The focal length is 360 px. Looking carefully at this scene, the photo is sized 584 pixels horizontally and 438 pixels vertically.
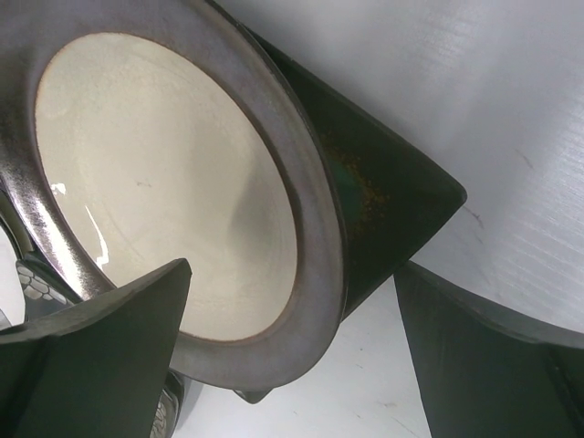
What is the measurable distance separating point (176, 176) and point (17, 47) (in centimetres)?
9.0

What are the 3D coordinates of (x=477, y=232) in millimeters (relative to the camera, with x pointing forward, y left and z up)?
(139, -73, -3)

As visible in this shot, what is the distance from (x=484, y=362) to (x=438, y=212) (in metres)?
0.06

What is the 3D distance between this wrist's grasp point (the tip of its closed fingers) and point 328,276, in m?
0.02

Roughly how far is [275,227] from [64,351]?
3.86 inches

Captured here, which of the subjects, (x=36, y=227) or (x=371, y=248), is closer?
(x=371, y=248)

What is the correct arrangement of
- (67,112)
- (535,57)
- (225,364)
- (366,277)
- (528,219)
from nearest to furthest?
(535,57) < (528,219) < (366,277) < (67,112) < (225,364)

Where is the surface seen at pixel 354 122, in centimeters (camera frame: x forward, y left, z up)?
(12.5, -2.2, 3.5)

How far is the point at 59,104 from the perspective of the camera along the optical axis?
18.0 cm

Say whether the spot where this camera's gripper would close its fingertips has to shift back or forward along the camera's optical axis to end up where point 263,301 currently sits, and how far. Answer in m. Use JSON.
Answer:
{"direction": "forward", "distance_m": 0.036}

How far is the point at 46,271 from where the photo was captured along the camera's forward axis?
29.5 cm

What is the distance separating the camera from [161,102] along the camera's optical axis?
156mm

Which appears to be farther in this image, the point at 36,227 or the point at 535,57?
the point at 36,227

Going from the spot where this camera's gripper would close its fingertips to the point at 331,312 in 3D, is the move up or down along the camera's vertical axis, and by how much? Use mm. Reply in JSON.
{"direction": "down", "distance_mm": 19}

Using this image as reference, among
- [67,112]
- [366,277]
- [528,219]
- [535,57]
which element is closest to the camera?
[535,57]

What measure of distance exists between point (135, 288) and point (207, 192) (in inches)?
2.90

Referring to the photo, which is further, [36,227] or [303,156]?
[36,227]

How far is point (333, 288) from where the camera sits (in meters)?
0.14

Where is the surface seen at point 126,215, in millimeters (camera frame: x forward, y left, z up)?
(210, 99, 5)

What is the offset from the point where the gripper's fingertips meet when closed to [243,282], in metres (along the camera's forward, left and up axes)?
(0.040, 0.025, -0.014)

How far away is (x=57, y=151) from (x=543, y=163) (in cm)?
23.4

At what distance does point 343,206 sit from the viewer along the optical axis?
14.5 centimetres

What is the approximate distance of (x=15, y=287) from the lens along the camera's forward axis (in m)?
0.37

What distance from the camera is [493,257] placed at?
141mm

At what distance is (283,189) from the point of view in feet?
0.47

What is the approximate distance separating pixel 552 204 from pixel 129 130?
18.4cm

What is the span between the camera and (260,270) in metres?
0.18
